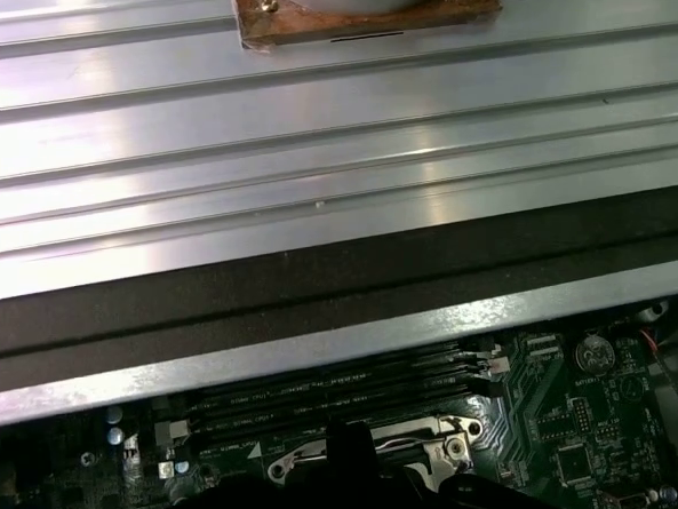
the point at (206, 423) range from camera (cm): 20.3
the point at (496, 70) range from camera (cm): 27.7
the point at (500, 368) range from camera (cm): 20.5
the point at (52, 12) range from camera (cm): 25.7
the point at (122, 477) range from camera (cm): 19.9
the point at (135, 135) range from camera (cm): 25.0
